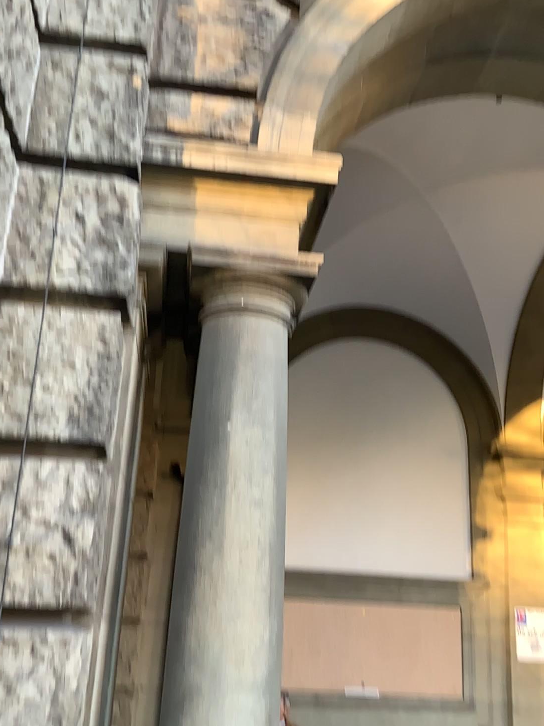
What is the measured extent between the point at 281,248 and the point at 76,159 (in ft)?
2.71

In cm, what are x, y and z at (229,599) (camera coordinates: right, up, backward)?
(-14, -80, -266)

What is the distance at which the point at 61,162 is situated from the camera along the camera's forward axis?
9.12 feet

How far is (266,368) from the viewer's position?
9.65ft

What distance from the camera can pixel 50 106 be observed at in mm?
2879

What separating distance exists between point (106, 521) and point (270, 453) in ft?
2.05

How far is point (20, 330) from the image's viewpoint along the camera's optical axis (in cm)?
259

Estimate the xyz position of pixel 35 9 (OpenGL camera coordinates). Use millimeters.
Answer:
(-869, 1295, -2960)

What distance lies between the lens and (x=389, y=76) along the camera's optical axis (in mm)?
4226

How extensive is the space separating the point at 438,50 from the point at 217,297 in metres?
2.25

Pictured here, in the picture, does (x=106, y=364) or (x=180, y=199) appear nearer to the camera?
(x=106, y=364)

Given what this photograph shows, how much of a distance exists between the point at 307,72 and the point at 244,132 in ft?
1.44

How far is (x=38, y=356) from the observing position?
2.57m

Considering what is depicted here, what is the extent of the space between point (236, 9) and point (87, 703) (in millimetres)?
2695

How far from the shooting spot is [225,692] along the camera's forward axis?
101 inches

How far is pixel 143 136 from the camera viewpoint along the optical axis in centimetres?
293

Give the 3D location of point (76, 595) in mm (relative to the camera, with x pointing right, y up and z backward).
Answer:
(-591, -702, -2388)

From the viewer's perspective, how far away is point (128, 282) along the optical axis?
2.76 m

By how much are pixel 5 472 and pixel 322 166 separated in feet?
5.40
